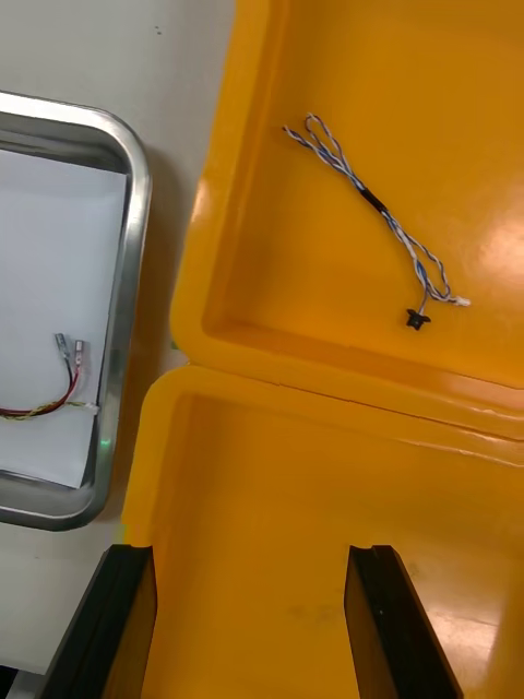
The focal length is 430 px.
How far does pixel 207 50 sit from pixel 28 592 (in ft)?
1.305

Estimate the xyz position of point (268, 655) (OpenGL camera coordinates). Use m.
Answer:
(0.012, -0.231, -0.321)

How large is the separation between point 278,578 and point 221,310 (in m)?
0.197

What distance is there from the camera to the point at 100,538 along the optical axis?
31.4cm

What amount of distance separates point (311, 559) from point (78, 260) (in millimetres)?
261

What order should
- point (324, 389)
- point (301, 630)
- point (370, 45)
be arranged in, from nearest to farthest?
point (324, 389)
point (370, 45)
point (301, 630)

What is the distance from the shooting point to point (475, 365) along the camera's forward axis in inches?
11.05

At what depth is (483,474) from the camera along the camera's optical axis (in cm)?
29.3

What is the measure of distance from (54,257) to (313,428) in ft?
0.669

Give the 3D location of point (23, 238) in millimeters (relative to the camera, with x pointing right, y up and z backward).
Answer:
(-147, 71, -275)

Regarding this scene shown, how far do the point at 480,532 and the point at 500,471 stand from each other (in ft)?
0.154

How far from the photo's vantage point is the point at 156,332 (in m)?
0.286

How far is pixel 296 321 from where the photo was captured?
280 mm

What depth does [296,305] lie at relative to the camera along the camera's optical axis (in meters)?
0.278

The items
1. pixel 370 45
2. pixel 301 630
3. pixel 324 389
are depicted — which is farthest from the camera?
pixel 301 630

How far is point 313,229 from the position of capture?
0.270 m

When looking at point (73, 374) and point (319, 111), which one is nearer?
point (319, 111)

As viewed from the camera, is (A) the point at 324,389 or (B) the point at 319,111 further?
(B) the point at 319,111

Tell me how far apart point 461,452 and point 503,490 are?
0.104m

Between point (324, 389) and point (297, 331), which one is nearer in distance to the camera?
point (324, 389)

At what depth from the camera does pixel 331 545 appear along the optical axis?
30.5 cm

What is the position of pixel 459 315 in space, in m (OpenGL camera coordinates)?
(0.133, 0.022, -0.276)

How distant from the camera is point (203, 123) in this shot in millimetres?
264
